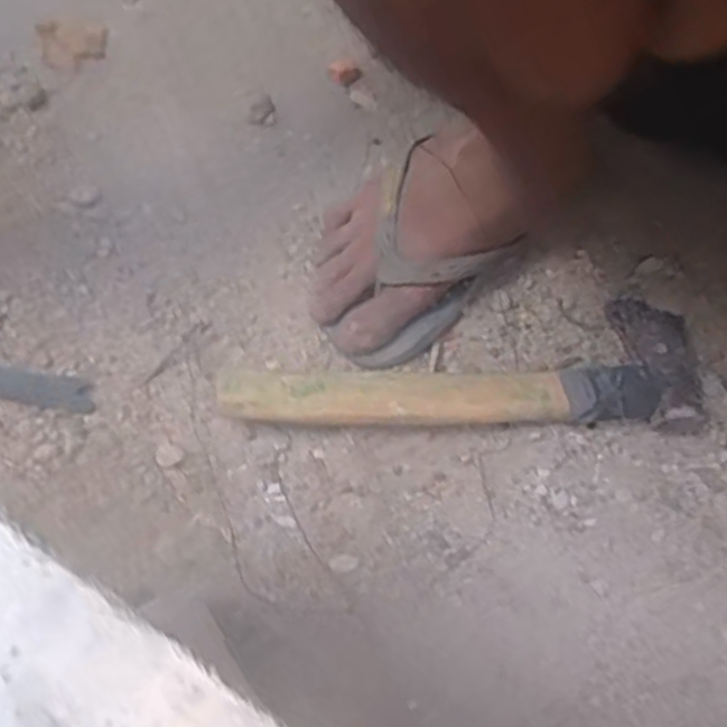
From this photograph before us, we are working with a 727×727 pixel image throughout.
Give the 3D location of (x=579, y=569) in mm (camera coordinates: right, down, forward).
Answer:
(139, 133, 509)

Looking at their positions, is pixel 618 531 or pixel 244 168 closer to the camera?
pixel 618 531

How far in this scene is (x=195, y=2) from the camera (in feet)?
2.084

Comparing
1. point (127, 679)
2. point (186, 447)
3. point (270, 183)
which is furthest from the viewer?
point (270, 183)

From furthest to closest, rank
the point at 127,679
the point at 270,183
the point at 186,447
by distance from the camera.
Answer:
the point at 270,183
the point at 186,447
the point at 127,679

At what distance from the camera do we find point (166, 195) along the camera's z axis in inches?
23.21

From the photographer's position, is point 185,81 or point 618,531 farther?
point 185,81

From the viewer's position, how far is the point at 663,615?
500 mm

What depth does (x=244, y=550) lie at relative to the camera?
0.519m

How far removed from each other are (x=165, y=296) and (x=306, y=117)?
0.172 meters

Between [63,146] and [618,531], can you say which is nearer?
[618,531]

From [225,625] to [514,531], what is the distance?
0.191 metres

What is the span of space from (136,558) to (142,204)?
0.246 metres

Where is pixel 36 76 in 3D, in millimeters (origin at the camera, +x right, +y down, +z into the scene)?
(-238, -209, 616)

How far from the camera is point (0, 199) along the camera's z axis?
0.589m

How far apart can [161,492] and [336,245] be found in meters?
0.198

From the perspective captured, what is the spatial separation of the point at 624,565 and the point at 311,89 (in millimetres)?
408

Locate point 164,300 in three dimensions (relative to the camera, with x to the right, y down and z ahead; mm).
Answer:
(-137, -42, 566)

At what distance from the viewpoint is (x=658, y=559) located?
0.509m

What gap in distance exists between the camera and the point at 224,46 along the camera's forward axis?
0.629 metres

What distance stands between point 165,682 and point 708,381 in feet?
1.465

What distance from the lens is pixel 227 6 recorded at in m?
0.639

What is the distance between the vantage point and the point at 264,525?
1.721ft
